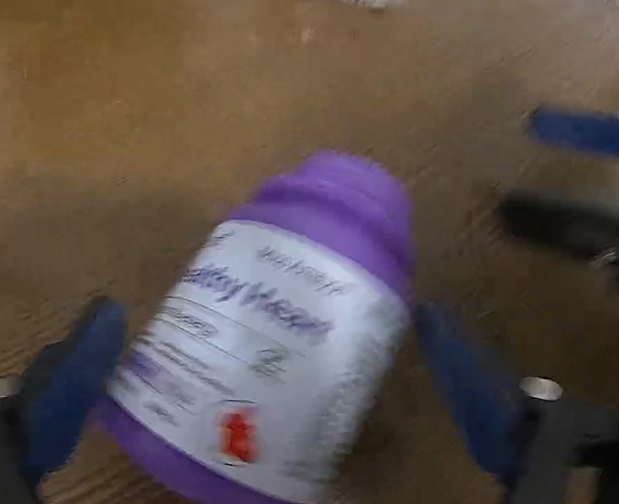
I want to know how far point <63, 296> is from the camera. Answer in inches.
5.8 in
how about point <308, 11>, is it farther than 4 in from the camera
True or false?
true
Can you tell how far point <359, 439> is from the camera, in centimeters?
14.6 cm
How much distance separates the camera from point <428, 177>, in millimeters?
192 mm
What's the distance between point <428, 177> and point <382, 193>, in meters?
0.081 m
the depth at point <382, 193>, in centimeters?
12.1 cm
